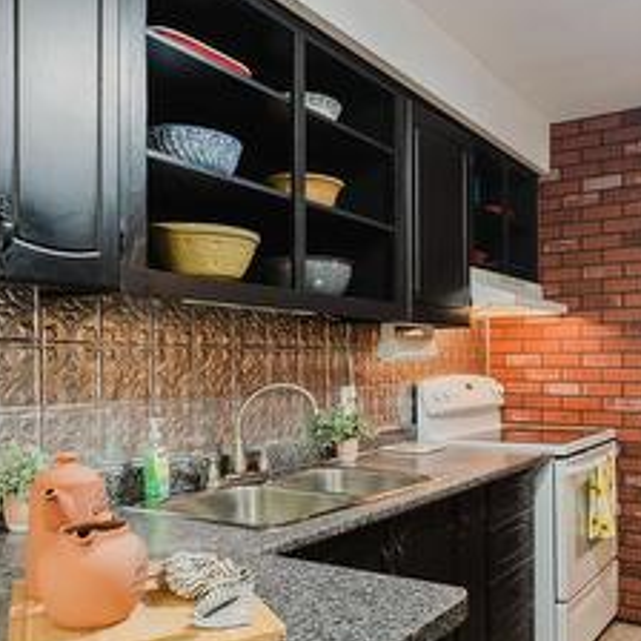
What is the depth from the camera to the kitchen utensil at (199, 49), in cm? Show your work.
Opposite edges: (148, 27), (252, 74)
Physical size across the line of sight ≈ 28.3 cm
Size in the image = √((252 - 148)² + (74 - 27)²) = 114 px
Focal length ≈ 680 px
Distance = focal length · physical size / size in the image = 680 · 28.3 / 114 = 168.8 cm
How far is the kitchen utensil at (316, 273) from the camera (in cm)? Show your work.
Opposite edges: (264, 266), (352, 279)
Physical size across the line of sight ≈ 27.2 cm
Size in the image = √((352 - 264)² + (279 - 266)²) = 89 px
Distance = focal length · physical size / size in the image = 680 · 27.2 / 89 = 207.8 cm
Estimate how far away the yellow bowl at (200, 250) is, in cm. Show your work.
Opposite edges: (155, 238), (258, 247)
Physical size across the line of sight ≈ 26.2 cm
Size in the image = √((258 - 155)² + (247 - 238)²) = 103 px
Distance = focal length · physical size / size in the image = 680 · 26.2 / 103 = 173.0 cm
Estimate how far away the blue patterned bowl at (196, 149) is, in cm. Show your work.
Opposite edges: (149, 131), (241, 160)
Physical size across the line of sight ≈ 24.6 cm
Size in the image = √((241 - 149)² + (160 - 131)²) = 96 px
Distance = focal length · physical size / size in the image = 680 · 24.6 / 96 = 174.2 cm
